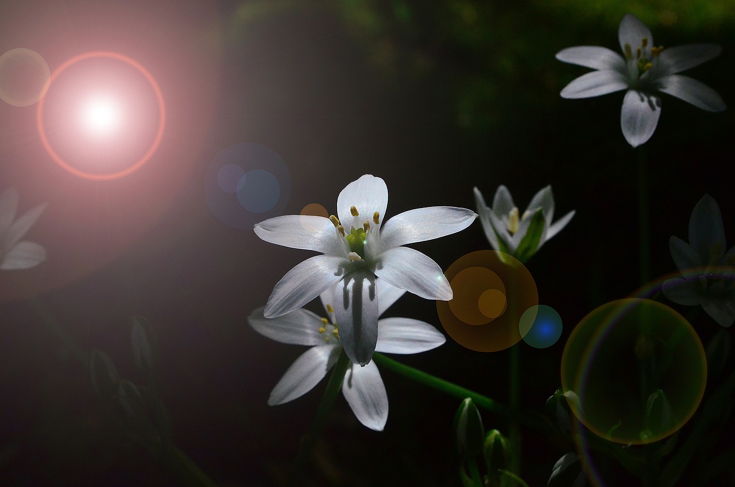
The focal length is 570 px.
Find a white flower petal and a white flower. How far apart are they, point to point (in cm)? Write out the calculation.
White flower petal: at (424, 225), depth ≈ 10.1 cm
White flower: at (361, 258), depth ≈ 10.6 cm
Difference in the image plane ≈ 1.3 cm
Depth difference = 10.6 - 10.1 = 0.5 cm
Total distance = sqrt(difference in the image plane^2 + depth difference^2) = sqrt(1.3^2 + 0.5^2) = 1.4 cm
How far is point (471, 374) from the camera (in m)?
0.147
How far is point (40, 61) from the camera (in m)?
0.158
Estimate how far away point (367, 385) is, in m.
0.109
